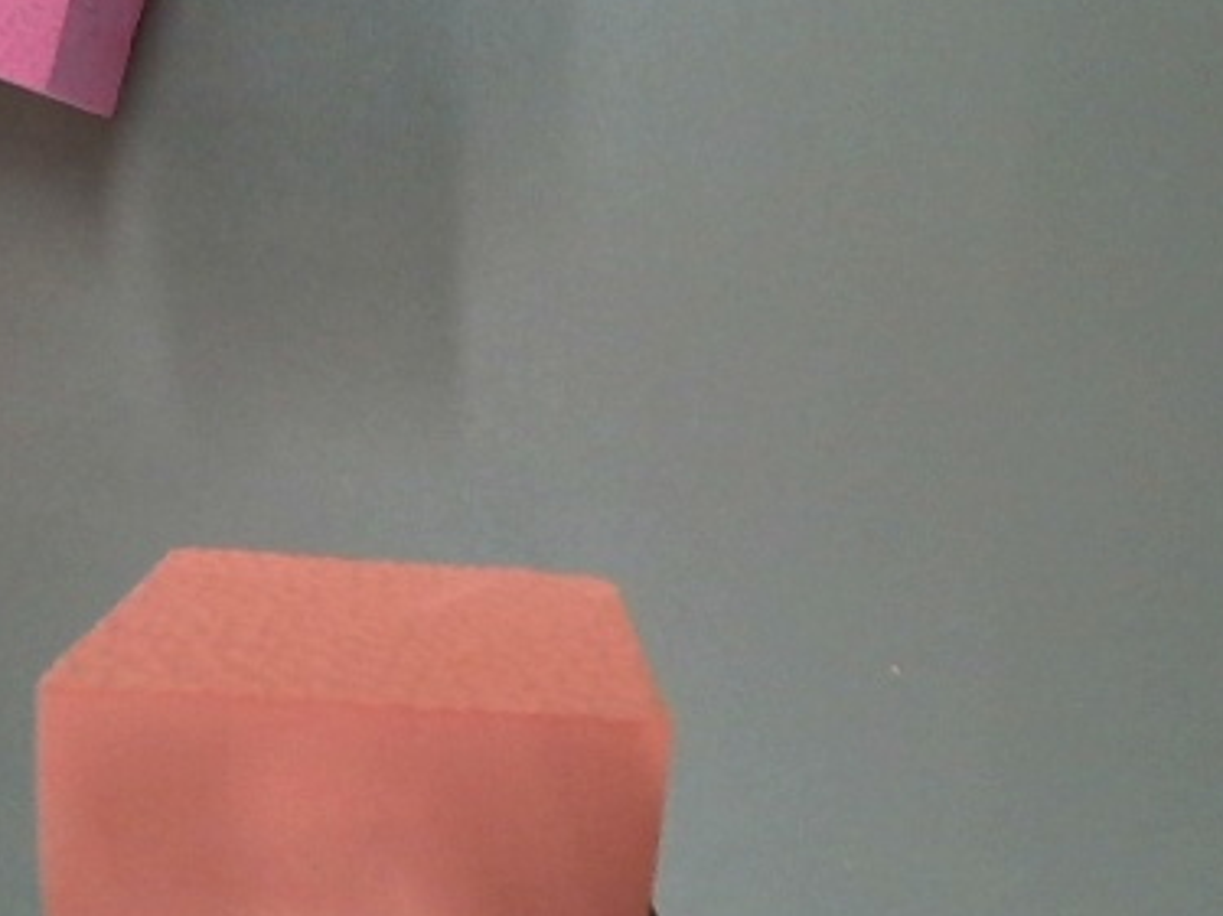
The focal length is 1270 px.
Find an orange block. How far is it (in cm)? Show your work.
Position in the image: (353, 790)
Edges: (47, 906), (647, 906)
Apparent span = 647 - 47 = 600 px
Real span ≈ 5.6 cm
Distance from the camera = focal length * real span / apparent span = 1270 * 5.6 / 600 = 11.9 cm
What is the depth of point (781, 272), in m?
0.292
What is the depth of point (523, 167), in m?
0.286
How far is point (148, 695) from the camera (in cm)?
11.1
